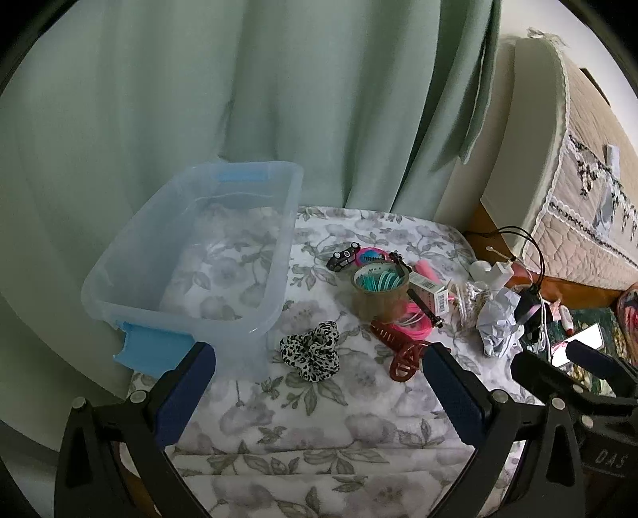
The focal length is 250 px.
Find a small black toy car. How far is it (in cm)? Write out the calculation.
Position in the image: (339, 259)
Opposite edges: (327, 268), (360, 245)
Size in pixels = √((360 − 327)² + (268 − 245)²) = 40 px
True size ≈ 7.1 cm
Distance from the camera = focal length × true size / size in pixels = 250 × 7.1 / 40 = 44.4 cm
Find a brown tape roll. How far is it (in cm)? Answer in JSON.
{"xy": [384, 306], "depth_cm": 31.9}
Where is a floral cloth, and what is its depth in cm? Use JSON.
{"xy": [355, 443], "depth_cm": 22.4}
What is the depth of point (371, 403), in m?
0.266
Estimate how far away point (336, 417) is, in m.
0.251
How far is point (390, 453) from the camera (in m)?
0.209
